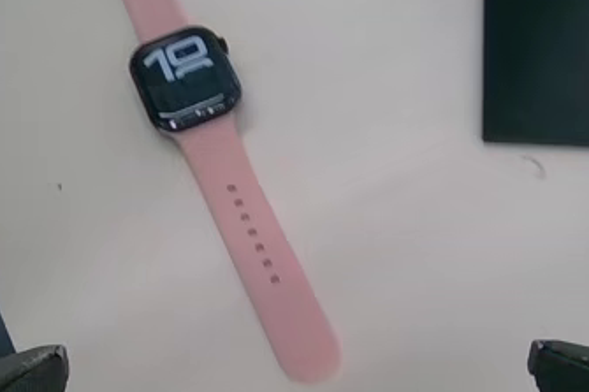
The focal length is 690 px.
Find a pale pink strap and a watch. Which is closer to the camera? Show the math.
Pale pink strap: at (298, 331), depth ~ 22.0 cm
Watch: at (181, 69), depth ~ 24.3 cm
Comparison: 22.0 < 24.3
Closer to the camera: pale pink strap
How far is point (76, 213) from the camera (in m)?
0.244
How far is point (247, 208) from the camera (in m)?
0.238
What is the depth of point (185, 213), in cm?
24.0
